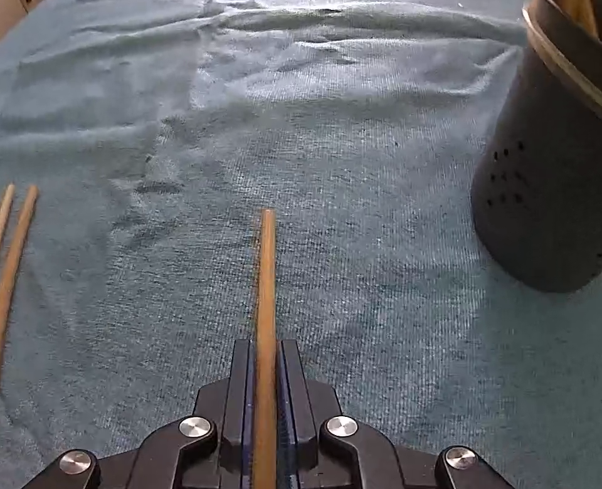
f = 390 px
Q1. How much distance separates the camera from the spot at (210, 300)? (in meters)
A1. ~0.140 meters

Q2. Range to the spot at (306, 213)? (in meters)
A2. ~0.159 meters

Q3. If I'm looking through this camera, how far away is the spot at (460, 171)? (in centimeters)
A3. ~16.8 centimeters

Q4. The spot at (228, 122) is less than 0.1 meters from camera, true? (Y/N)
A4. N

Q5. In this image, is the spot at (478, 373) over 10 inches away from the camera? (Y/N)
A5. N

